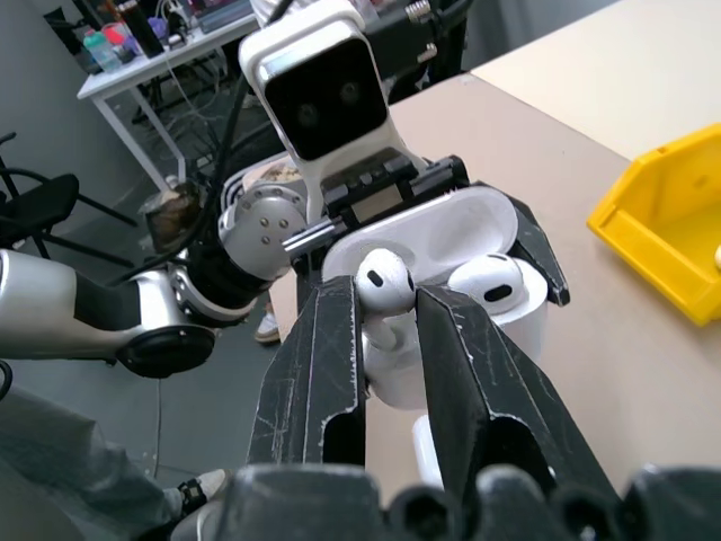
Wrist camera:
**Depth to the spot at x=566, y=131, please.**
Along the camera's viewing axis, the spot at x=566, y=131 is 492 mm out.

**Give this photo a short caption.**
Robot grippers handling an earbud case

**How far back from the lens is the spot at x=138, y=357?**
The depth at the spot at x=138, y=357 is 300 mm.

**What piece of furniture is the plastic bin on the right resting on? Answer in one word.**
Table

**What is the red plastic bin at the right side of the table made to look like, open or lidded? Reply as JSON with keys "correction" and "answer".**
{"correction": "The bin at the right is yellow, not red.", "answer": "open"}

**Is the spot at x=361, y=223 more remote from the camera than the spot at x=404, y=251?**
yes

